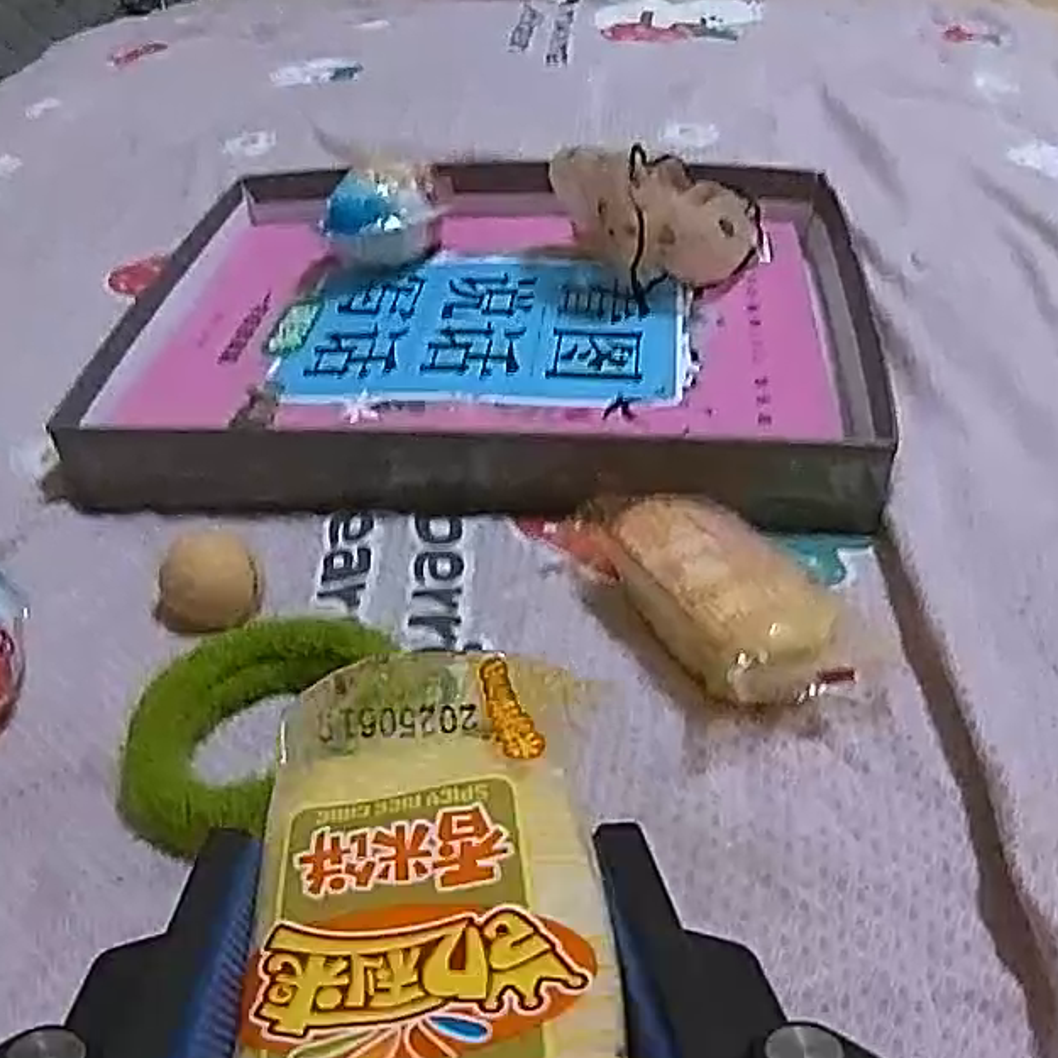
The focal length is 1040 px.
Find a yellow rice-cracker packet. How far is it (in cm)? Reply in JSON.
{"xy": [424, 1014], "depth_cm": 9.0}
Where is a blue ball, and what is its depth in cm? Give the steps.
Pixel: (381, 210)
Opposite edges: (322, 220), (439, 220)
Span in pixels = 439 - 322 = 117 px
Actual span: about 5.4 cm
Distance from the camera = focal length * actual span / span in pixels = 1040 * 5.4 / 117 = 48.0 cm
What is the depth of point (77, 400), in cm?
39.3
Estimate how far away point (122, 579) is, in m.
0.348
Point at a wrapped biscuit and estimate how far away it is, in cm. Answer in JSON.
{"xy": [720, 600], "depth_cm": 26.0}
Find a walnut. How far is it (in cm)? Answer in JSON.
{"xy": [212, 583], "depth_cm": 32.0}
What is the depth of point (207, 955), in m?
0.092
